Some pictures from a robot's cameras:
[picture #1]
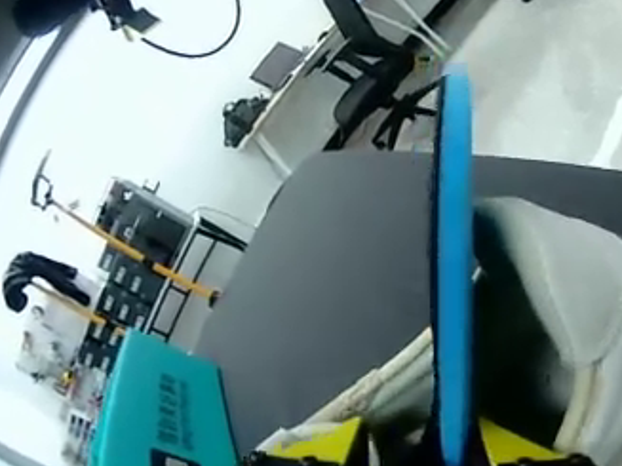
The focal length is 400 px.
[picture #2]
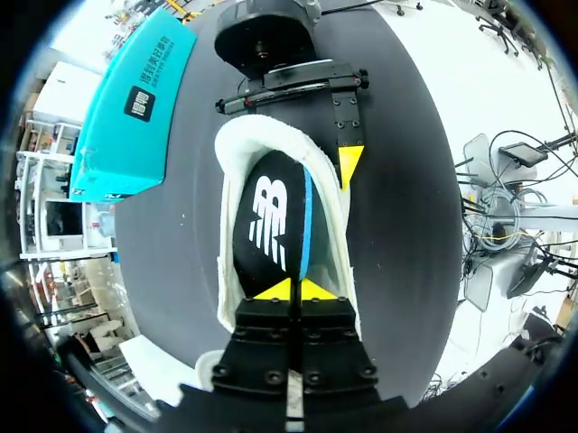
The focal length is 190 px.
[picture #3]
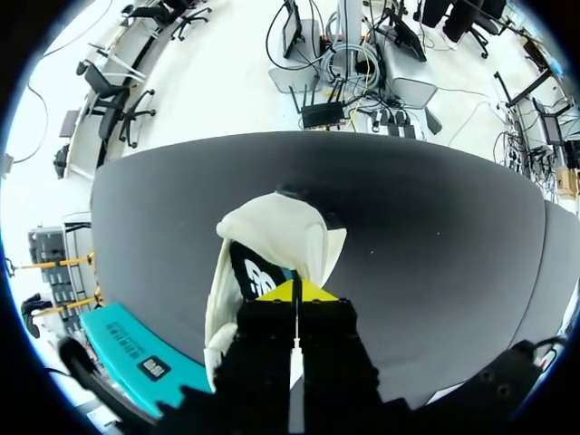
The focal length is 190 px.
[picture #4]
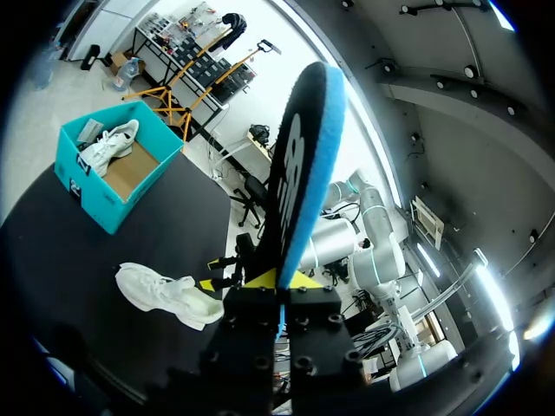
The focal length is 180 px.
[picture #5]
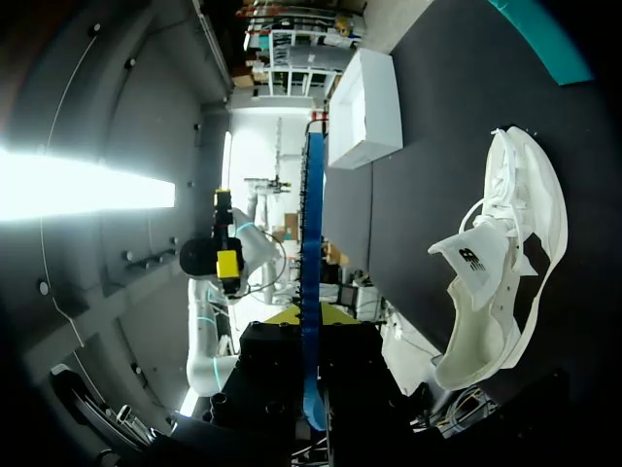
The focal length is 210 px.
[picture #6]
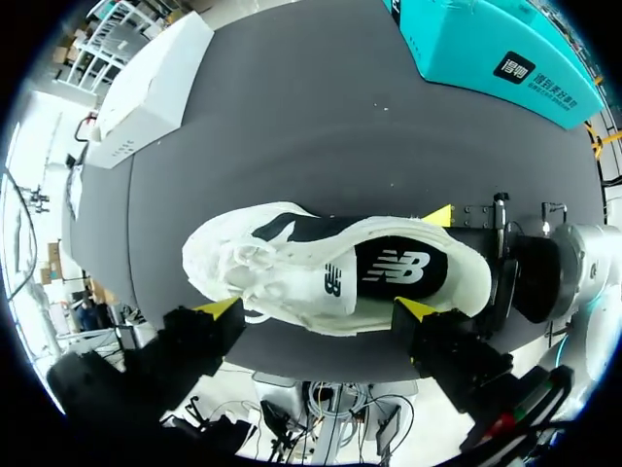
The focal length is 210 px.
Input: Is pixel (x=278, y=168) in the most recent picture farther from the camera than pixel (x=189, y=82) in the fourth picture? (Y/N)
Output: N
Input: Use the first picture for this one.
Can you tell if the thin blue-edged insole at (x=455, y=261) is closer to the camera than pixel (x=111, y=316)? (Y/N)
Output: Y
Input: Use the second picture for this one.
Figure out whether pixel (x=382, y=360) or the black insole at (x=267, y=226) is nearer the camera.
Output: The black insole at (x=267, y=226)
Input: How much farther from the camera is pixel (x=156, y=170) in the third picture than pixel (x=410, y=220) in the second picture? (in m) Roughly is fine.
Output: 0.1 m
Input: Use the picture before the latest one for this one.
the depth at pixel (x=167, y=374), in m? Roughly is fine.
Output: ~2.3 m
